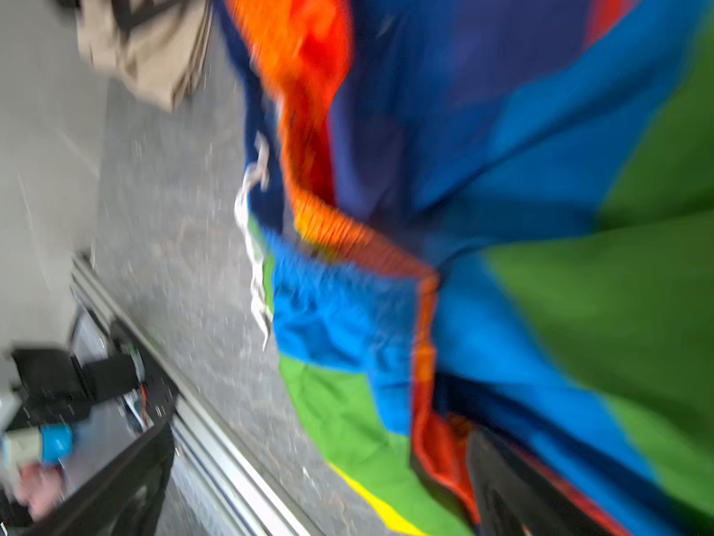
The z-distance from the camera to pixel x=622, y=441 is 13.5 cm.
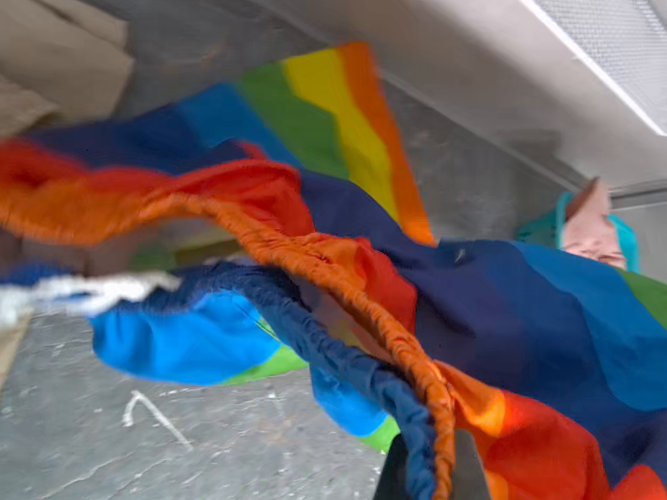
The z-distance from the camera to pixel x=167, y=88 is 44.4 cm.
